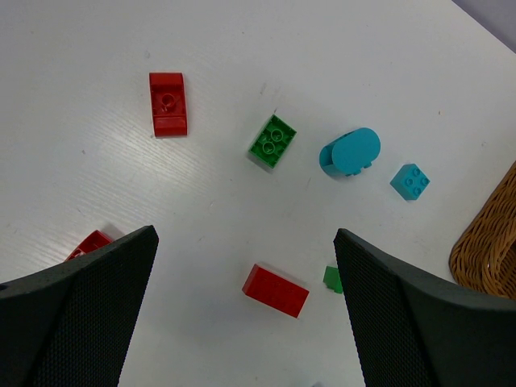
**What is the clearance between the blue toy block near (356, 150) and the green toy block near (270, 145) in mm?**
Roughly 36 mm

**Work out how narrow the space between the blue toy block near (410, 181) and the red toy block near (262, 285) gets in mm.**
Roughly 162 mm

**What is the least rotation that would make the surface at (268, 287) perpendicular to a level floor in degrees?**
Roughly 89 degrees

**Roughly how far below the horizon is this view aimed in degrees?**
Roughly 75 degrees

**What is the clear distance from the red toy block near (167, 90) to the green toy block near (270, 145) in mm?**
Roughly 65 mm

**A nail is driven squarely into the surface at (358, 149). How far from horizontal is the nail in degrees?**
Roughly 89 degrees

